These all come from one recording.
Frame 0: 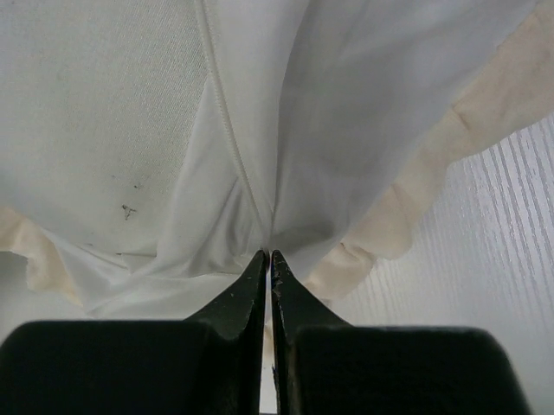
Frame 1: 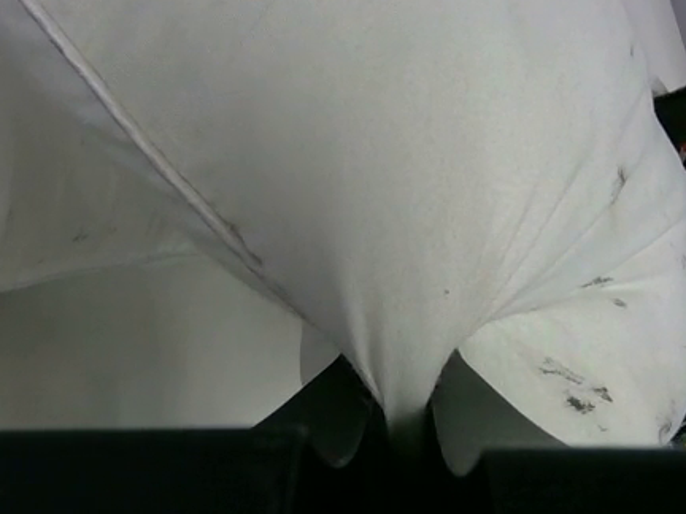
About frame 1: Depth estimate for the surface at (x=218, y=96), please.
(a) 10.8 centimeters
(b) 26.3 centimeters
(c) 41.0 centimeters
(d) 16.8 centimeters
a
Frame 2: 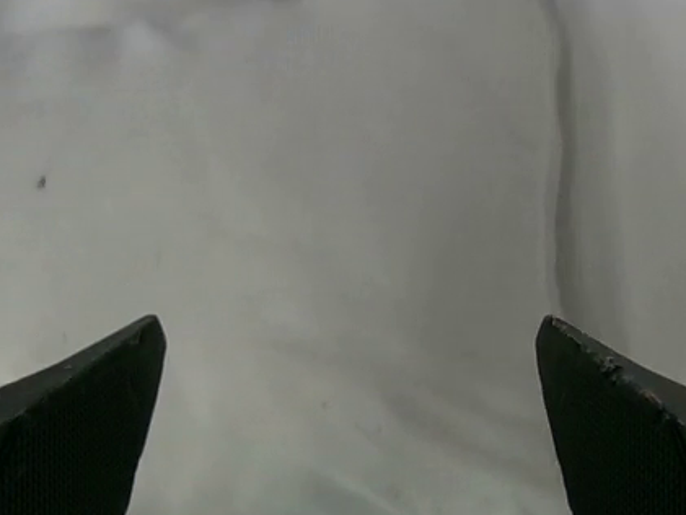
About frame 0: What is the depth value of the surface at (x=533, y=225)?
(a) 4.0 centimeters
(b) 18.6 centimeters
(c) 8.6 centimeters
b
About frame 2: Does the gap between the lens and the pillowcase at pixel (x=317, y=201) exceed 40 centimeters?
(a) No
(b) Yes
a
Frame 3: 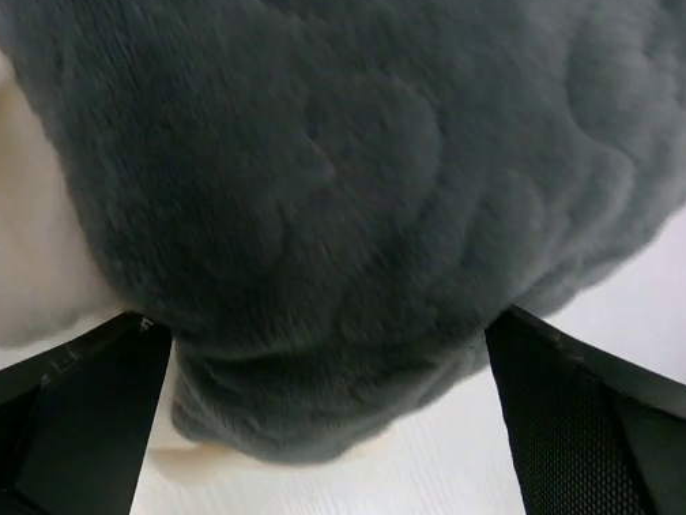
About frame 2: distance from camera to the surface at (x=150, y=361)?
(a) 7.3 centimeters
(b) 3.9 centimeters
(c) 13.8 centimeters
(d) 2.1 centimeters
c
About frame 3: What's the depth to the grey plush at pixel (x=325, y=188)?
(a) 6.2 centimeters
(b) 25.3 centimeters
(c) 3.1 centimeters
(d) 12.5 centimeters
d
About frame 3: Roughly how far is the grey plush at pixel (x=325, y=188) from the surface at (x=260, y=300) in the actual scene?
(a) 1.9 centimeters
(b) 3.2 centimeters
b
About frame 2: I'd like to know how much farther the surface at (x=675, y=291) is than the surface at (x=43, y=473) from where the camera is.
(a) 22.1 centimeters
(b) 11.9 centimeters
a
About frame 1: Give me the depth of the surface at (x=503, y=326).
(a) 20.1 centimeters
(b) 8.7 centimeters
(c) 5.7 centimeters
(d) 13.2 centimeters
d
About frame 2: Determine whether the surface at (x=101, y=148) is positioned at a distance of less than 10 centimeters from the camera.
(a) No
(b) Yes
a
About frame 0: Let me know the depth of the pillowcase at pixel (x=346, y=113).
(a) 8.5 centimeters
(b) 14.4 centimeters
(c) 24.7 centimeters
b
